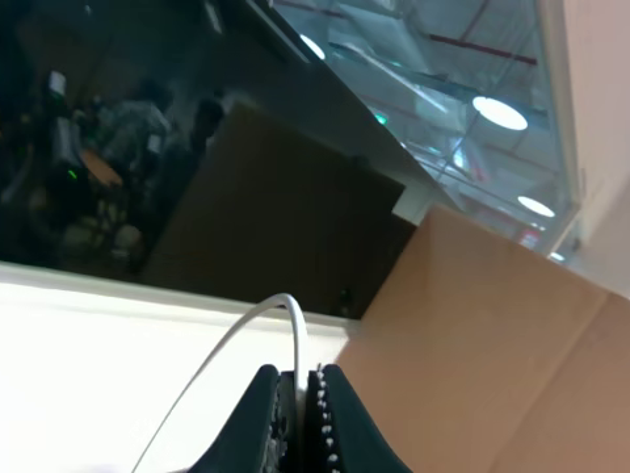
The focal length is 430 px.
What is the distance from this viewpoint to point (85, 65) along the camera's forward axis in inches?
17.60

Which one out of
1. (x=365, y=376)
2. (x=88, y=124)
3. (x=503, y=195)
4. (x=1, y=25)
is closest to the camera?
(x=1, y=25)

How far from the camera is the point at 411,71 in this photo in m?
2.96

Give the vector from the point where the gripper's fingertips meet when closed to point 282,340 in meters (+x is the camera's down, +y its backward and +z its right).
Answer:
(0.188, -0.811, -0.065)

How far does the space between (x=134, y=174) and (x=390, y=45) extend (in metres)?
2.58

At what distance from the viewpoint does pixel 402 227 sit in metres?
1.12

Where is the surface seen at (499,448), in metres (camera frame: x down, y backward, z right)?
(0.438, -0.885, 0.380)

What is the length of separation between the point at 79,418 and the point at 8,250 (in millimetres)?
285

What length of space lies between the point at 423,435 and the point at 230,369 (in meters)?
0.48

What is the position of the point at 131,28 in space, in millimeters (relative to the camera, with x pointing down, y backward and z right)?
(-229, -461, -202)

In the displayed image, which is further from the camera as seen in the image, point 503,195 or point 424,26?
point 503,195

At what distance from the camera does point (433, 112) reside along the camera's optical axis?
10.383ft

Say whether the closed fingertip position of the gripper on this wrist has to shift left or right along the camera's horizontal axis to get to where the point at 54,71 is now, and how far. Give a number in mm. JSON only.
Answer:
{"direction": "left", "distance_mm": 266}

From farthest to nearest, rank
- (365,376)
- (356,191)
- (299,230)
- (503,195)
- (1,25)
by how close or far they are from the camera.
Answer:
(503,195)
(365,376)
(356,191)
(299,230)
(1,25)

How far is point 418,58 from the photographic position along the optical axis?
2953mm

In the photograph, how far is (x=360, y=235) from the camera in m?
1.00

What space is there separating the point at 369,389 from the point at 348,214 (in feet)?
1.48

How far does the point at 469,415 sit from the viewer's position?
0.93 meters

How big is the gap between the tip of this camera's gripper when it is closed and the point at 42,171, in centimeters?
48.8

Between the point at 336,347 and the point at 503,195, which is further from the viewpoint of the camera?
the point at 503,195

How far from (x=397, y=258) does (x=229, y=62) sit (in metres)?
0.69

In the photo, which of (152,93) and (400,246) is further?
(400,246)

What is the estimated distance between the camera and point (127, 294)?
0.60 meters

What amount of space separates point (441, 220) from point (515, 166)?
2372mm

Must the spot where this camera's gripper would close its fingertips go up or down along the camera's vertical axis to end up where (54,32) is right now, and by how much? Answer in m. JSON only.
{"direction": "up", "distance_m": 0.238}

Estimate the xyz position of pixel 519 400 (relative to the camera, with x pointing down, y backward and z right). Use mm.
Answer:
(336, -883, 419)

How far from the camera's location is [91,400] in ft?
1.99
